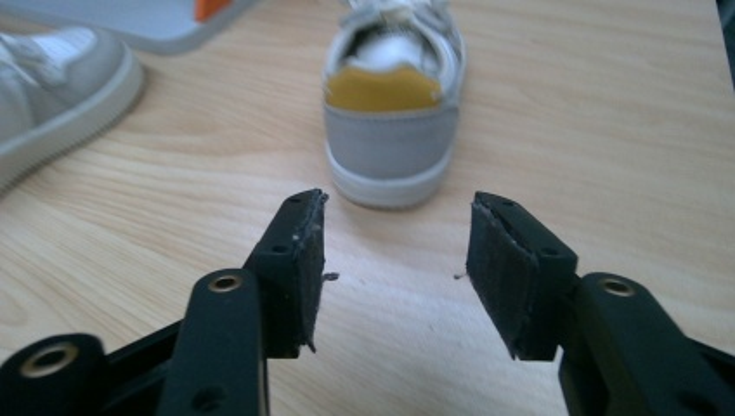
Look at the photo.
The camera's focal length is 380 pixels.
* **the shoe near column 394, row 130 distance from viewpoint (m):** 0.145
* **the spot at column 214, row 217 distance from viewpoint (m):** 0.182
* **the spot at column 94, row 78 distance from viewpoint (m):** 0.211
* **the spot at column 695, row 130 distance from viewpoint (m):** 0.206
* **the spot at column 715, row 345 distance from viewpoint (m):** 0.137
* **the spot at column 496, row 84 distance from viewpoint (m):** 0.238
